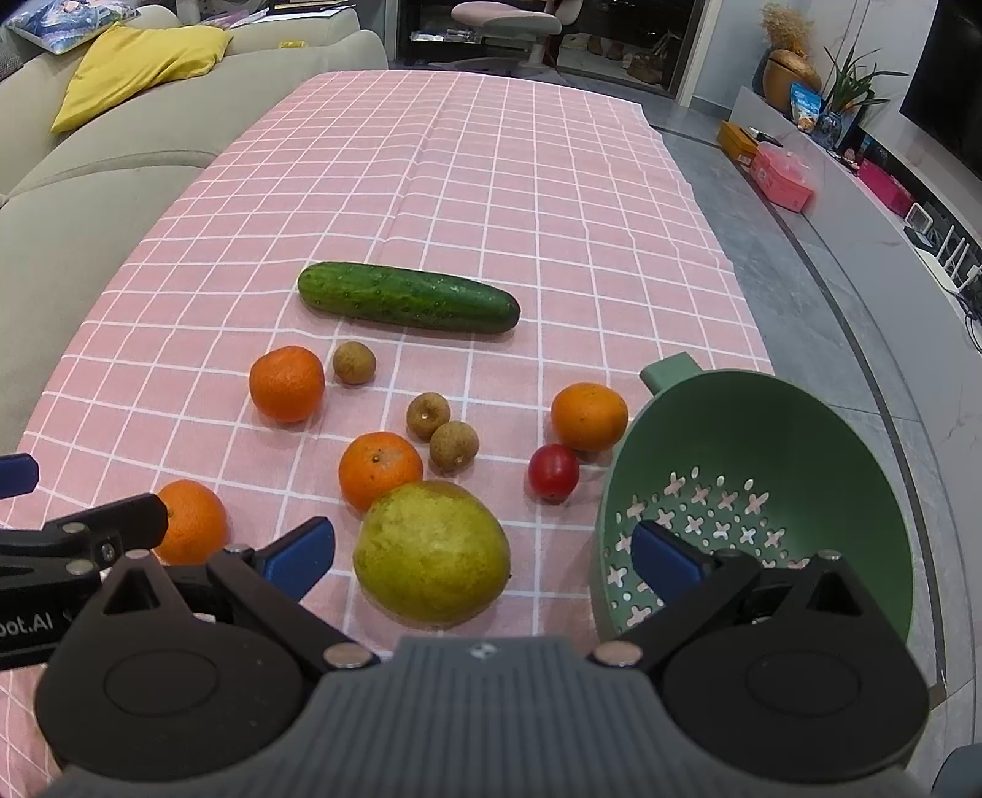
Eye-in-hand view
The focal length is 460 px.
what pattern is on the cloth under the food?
a grid of white lines

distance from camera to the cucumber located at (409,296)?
0.288 metres

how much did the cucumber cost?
can't tell from a photo

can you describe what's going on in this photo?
a black gripper with blue fingertips is reaching over a table or similar surface in a living room, where some fruit and a cucumber are laid out on a pink cloth next to a green colander. there's a pale sofa with a yellow cushion on the left, and a long low unit with plants and boxes on the right.

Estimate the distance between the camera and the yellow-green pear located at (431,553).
0.172 metres

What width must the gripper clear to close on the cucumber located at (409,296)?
0.038 metres

